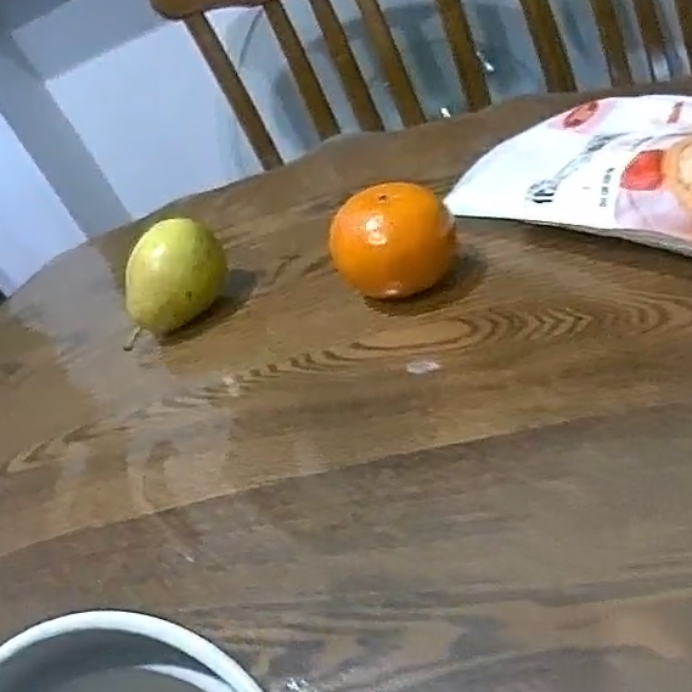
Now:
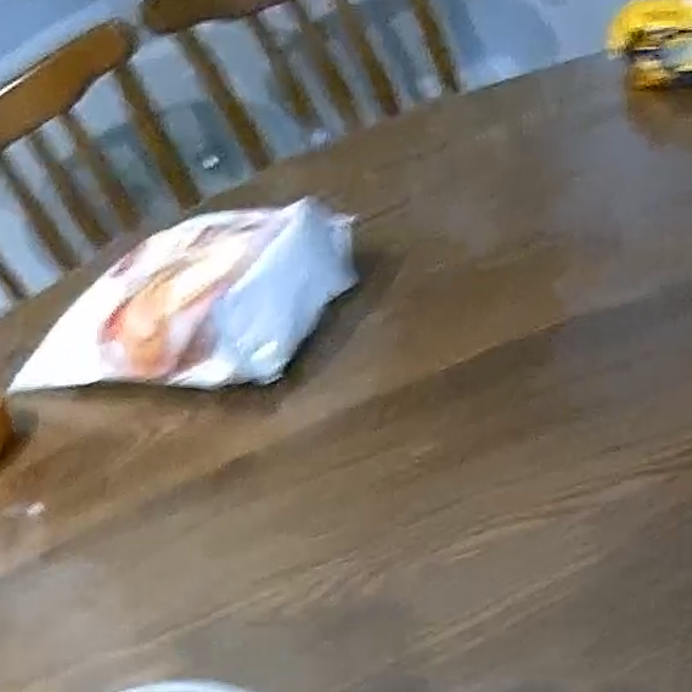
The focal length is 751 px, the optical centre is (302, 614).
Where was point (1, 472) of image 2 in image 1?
[426, 311]
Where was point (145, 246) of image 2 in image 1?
[599, 107]
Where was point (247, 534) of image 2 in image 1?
out of view
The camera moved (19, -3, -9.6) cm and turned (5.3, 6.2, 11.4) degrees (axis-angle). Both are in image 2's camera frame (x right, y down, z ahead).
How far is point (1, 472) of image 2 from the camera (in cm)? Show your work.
Same point in image 1: (426, 311)
Lens distortion: too large to triangulate
Estimated depth ≈ 44.1 cm
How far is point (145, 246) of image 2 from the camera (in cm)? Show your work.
Same point in image 1: (599, 107)
Lens distortion: too large to triangulate
Estimated depth ≈ 48.4 cm
